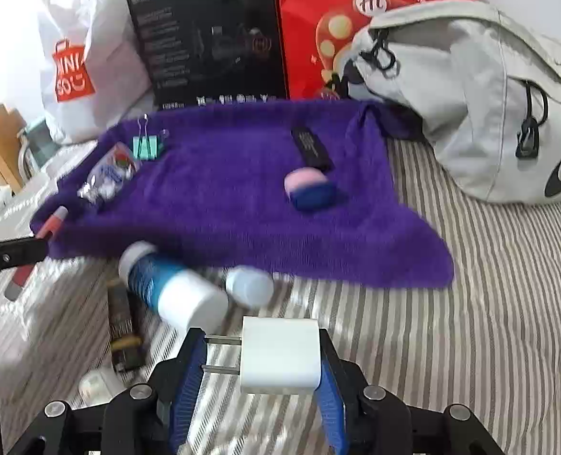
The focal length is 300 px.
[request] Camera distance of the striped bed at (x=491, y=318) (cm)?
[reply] 15.8 cm
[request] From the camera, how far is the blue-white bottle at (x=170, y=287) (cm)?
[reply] 15.8 cm
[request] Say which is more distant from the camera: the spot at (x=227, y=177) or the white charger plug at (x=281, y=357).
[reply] the spot at (x=227, y=177)
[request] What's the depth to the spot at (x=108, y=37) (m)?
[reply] 0.300 m
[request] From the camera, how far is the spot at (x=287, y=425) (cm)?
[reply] 12.9 cm
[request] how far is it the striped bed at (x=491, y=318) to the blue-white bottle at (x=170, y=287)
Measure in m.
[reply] 0.212 m
